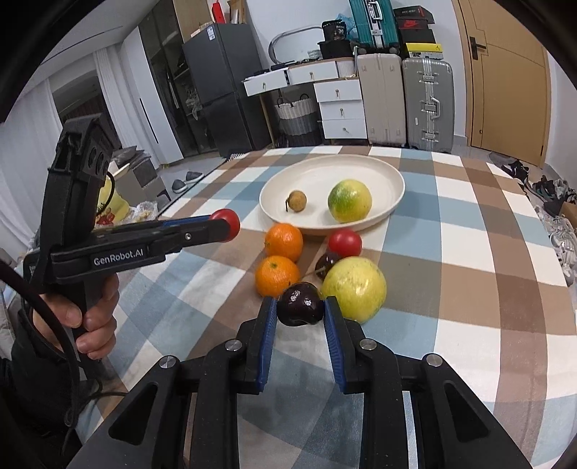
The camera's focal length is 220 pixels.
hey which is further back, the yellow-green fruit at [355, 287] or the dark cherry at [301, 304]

the yellow-green fruit

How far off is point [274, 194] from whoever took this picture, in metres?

0.323 m

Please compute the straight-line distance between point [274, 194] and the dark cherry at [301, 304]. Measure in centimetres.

23.8 cm

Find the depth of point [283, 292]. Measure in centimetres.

12.5 cm

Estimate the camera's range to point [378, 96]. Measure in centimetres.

121.4 cm

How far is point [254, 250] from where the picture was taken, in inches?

10.2 in

